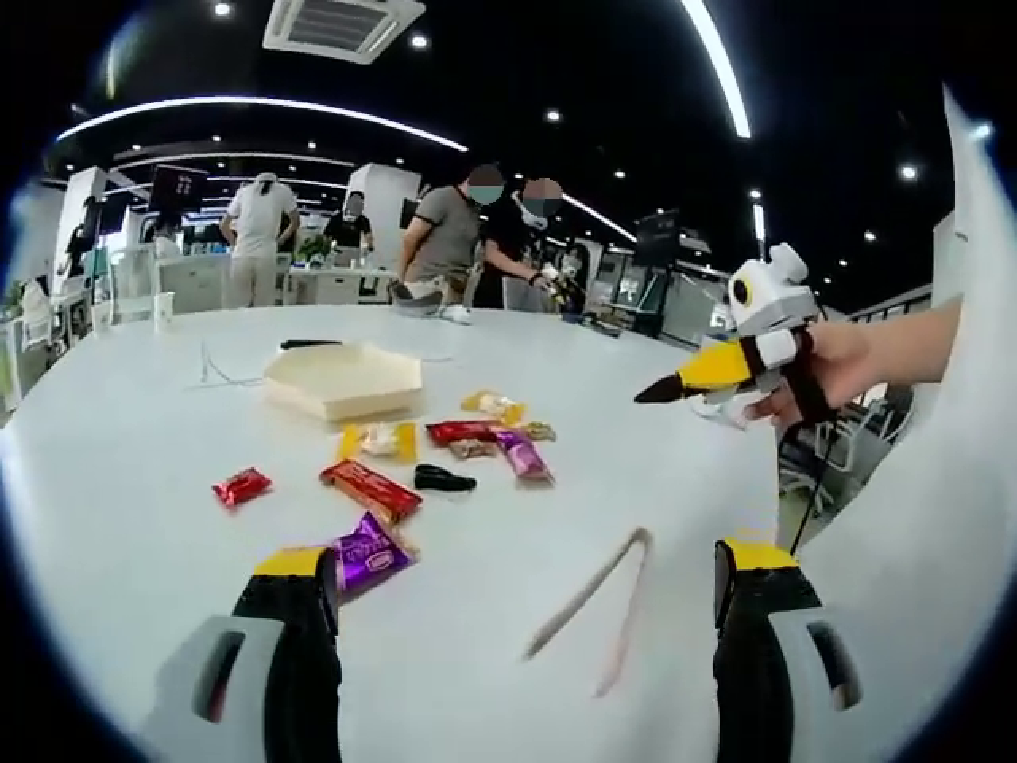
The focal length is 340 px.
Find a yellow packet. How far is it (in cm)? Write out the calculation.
Location: (493, 404)
Edge pixels: (470, 397), (523, 417)
Apparent size = sqrt((523 - 470)^2 + (417 - 397)^2) = 57 px
True size: about 7.2 cm
Distance = focal length * true size / apparent size = 340 * 7.2 / 57 = 42.9 cm
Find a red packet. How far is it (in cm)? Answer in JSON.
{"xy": [383, 496], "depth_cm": 21.5}
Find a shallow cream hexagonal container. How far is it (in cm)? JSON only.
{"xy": [334, 382], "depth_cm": 39.0}
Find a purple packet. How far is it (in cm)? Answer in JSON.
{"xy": [520, 452], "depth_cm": 31.3}
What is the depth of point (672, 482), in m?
0.338
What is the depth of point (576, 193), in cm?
496.3
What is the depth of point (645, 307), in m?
1.946
